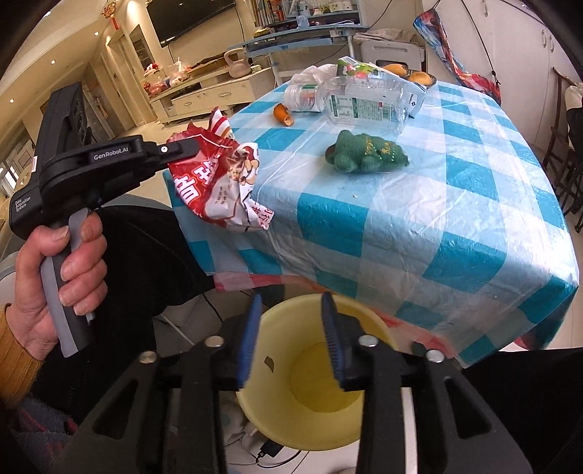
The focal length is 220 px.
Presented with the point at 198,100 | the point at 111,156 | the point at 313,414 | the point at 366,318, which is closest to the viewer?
the point at 111,156

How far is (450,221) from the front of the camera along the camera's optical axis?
0.415 feet

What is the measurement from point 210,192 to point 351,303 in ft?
0.693

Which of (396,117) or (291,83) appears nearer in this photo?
(396,117)

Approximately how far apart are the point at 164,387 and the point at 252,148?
163 millimetres

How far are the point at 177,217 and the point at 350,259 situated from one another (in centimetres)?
24.2

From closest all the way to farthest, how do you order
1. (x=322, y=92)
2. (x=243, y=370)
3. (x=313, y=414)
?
(x=243, y=370), (x=322, y=92), (x=313, y=414)

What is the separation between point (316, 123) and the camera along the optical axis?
0.827 ft

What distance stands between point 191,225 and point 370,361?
0.956 ft

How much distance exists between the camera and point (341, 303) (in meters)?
0.282

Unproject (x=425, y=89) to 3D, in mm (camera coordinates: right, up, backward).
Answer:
(173, 199, -198)

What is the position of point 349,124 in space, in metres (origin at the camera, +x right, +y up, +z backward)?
(0.069, 0.142, -0.232)

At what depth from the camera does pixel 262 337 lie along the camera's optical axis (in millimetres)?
309

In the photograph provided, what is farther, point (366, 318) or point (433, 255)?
point (366, 318)

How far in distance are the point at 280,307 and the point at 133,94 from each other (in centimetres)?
436.0

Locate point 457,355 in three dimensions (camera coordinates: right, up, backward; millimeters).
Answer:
(221, -148, -209)

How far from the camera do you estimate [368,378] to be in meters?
0.062

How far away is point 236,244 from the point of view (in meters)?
0.284

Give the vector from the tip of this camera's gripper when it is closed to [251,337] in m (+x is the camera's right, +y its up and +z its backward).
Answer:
(-0.017, 0.001, 0.049)

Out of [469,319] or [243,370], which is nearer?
[243,370]

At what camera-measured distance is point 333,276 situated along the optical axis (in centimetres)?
23.7

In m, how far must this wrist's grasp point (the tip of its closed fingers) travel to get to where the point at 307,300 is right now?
0.176

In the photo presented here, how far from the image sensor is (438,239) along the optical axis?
125mm

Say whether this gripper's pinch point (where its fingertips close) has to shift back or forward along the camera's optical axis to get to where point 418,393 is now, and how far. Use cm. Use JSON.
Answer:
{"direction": "back", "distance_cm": 7.1}

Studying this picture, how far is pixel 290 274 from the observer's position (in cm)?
30.6

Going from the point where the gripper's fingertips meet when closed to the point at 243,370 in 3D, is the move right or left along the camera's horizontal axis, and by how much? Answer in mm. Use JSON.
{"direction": "left", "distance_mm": 17}

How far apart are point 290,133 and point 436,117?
20.7 cm
